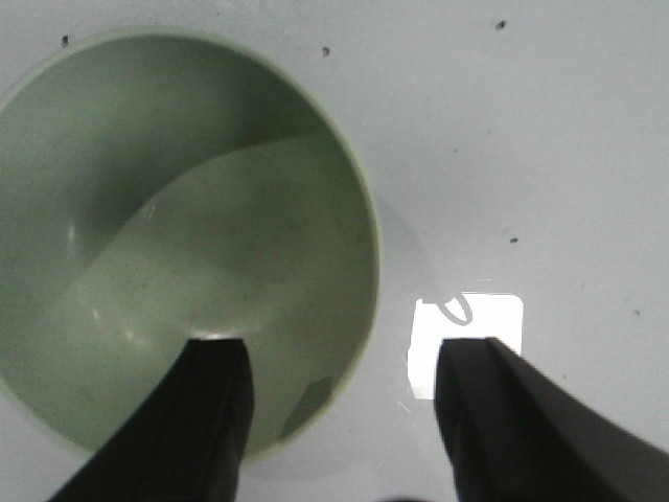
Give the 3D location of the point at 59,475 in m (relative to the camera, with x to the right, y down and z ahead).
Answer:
(-0.124, 0.108, 0.236)

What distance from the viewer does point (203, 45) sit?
6.23 inches

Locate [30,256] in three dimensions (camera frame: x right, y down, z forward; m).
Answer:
(-0.109, 0.006, 0.188)

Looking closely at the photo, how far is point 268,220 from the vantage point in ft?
0.70

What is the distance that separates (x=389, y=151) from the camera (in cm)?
21.0

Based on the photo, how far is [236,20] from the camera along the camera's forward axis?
8.21 inches

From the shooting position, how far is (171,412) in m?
0.09

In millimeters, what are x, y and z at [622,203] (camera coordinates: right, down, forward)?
(116, -14, 207)

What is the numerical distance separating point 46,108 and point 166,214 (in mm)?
62

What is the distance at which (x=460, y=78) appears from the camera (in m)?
0.20

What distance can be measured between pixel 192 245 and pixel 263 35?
9.1 cm

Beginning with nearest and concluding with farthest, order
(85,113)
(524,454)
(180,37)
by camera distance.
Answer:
(524,454), (180,37), (85,113)

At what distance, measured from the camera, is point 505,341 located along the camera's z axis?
0.706ft

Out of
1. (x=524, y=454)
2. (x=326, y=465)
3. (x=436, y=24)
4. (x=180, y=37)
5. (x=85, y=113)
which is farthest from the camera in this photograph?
(x=326, y=465)

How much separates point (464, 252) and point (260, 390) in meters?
0.10

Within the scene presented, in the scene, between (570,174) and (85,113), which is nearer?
(85,113)

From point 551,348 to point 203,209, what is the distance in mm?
156

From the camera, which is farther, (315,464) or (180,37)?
(315,464)

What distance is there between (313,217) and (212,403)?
124 mm

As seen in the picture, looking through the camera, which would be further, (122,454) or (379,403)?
(379,403)

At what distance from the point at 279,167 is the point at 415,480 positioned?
0.15 metres

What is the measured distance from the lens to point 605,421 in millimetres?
79

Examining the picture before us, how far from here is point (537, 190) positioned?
0.21m
